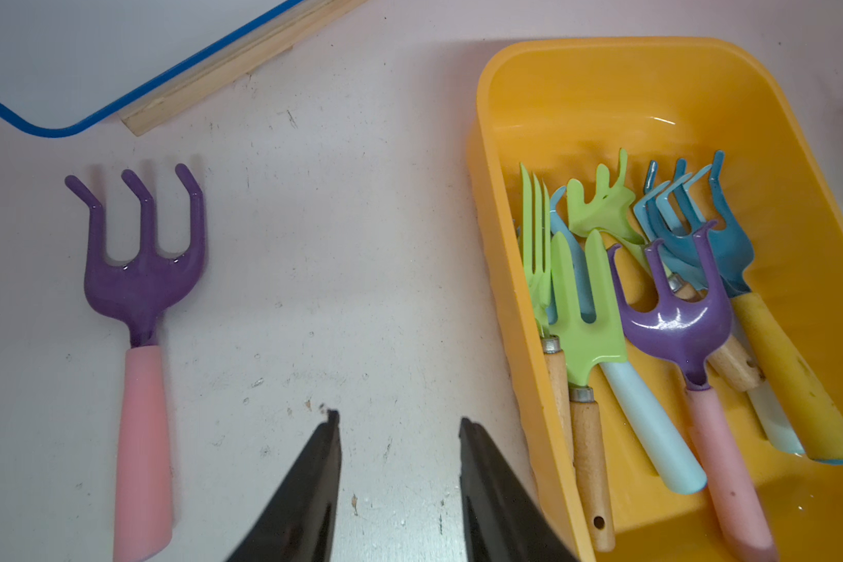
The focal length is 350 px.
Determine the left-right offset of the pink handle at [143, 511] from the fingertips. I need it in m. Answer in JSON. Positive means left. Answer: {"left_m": 0.134}
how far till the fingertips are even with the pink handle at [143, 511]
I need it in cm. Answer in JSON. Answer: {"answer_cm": 4.1}
